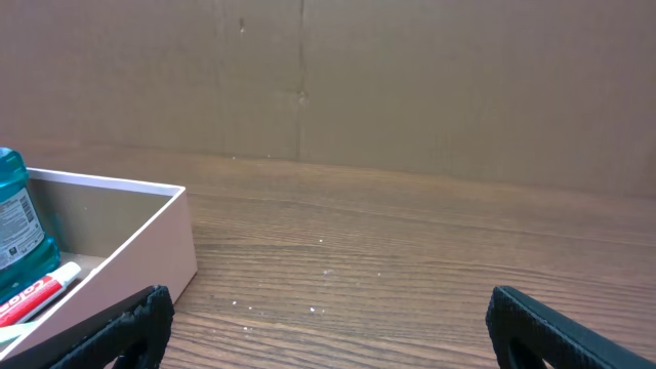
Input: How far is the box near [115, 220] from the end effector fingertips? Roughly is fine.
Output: Approximately 32 centimetres
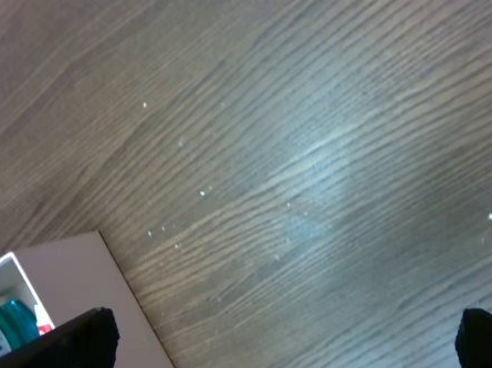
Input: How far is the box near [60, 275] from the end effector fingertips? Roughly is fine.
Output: Approximately 31 centimetres
